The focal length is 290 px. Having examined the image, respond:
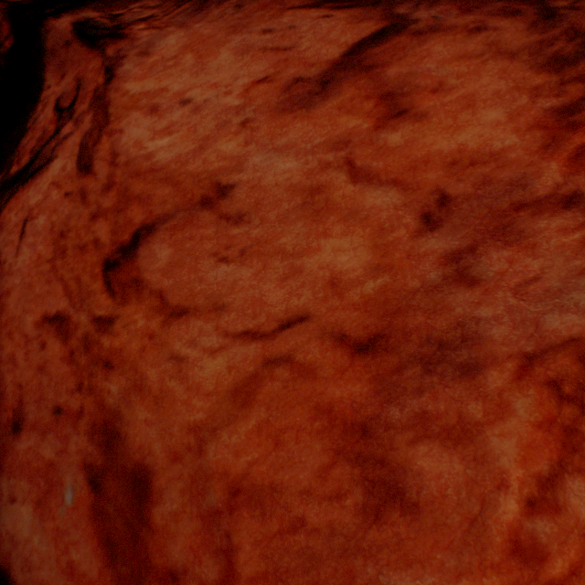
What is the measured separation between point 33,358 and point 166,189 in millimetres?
2101

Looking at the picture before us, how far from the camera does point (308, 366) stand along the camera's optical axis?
6.20 ft

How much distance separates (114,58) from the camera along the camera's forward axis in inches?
146

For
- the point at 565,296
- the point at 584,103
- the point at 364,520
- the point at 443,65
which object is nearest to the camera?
the point at 364,520

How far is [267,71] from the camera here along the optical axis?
9.64ft

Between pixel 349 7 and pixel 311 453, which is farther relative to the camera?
pixel 349 7

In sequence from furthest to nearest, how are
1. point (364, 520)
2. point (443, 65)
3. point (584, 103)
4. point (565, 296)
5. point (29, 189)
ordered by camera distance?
point (29, 189) → point (443, 65) → point (584, 103) → point (565, 296) → point (364, 520)

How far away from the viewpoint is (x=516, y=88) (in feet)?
7.24

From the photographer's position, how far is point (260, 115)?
2756mm

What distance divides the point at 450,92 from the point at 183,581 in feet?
12.7

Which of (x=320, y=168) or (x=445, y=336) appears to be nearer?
(x=445, y=336)

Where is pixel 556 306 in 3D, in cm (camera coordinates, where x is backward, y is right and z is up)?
(-168, 151, -8)

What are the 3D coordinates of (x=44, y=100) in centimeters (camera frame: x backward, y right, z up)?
(-436, -370, 287)

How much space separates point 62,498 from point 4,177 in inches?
181

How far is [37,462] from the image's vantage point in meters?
2.47

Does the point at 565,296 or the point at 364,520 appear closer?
the point at 364,520

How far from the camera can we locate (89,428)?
2.33 m

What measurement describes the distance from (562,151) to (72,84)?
5.63m

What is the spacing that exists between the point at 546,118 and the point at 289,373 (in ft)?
8.32

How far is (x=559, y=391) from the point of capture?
1560 mm

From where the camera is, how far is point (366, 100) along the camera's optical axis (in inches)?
99.0

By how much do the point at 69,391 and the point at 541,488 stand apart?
336cm

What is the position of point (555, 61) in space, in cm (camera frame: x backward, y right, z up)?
(-221, 198, 174)
